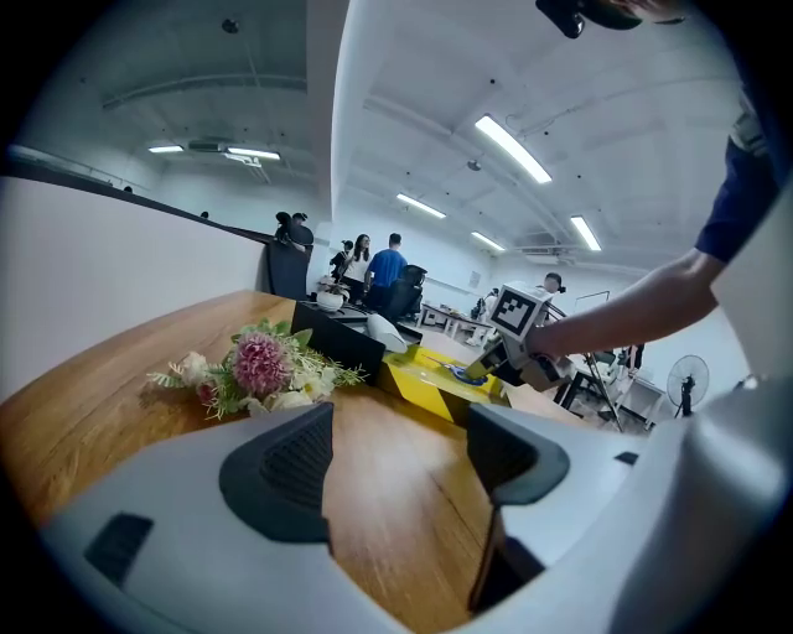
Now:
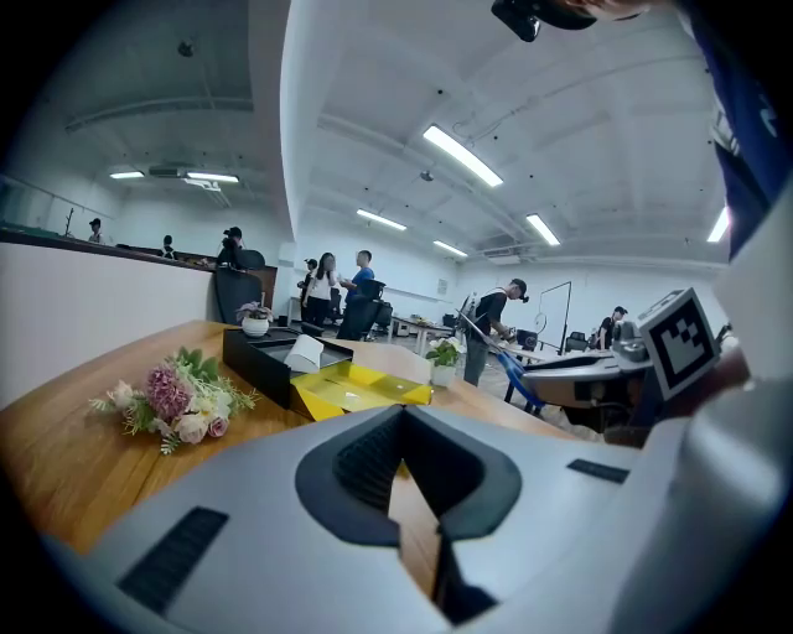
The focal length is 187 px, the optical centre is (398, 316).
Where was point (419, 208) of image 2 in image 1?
[460, 197]
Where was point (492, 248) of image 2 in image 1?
[531, 245]
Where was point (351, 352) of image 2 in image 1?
[420, 336]
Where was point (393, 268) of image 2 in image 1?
[426, 255]
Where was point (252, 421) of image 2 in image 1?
[344, 397]
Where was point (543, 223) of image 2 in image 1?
[586, 226]
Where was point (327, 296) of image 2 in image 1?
[362, 278]
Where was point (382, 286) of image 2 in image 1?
[423, 273]
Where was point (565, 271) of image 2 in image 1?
[603, 279]
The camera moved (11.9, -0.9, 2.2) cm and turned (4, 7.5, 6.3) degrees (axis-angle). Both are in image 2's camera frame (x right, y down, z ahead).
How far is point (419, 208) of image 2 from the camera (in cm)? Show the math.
Match in image 1: (460, 197)
Lens distortion: too large to triangulate
Depth by eye ≈ 421.2 cm
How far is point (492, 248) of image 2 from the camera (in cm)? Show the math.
Match in image 1: (531, 245)
Lens distortion: too large to triangulate
Depth by eye ≈ 497.2 cm
